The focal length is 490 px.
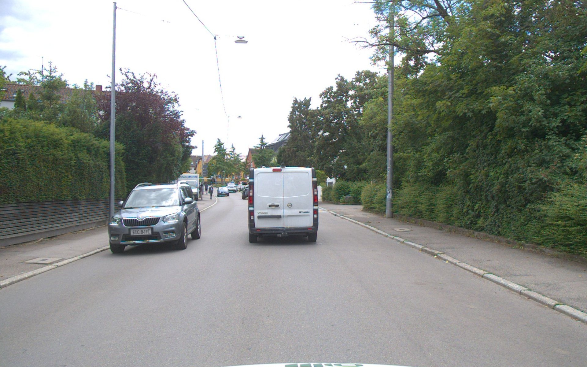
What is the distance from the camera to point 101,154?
18.6m

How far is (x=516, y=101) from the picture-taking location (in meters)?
11.8

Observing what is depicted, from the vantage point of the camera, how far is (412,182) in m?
21.7

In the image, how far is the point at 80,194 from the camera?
15922 millimetres

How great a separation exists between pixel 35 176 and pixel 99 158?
5.30 meters

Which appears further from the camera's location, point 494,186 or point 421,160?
point 421,160

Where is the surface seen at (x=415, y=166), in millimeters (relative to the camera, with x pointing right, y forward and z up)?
(4666, 19567, 546)

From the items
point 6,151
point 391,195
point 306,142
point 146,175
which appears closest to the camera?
point 6,151

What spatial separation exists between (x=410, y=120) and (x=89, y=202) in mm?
12944

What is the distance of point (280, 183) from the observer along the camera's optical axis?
40.6 ft

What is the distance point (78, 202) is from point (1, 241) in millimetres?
4330

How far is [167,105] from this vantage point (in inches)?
919

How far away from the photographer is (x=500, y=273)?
8470 millimetres

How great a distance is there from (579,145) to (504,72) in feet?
9.68

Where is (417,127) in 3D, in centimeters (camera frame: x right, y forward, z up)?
(497, 2059, 213)

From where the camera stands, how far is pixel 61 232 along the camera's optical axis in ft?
49.0

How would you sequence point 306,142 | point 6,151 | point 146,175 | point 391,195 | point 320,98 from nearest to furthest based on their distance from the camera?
point 6,151, point 391,195, point 146,175, point 320,98, point 306,142

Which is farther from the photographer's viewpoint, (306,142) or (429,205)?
(306,142)

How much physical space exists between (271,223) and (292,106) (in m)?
64.3

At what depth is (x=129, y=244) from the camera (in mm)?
12232

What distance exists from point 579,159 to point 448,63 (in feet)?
15.9

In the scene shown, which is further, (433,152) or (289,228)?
(433,152)

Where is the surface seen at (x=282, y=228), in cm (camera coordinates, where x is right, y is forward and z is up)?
(-40, 1222, -113)
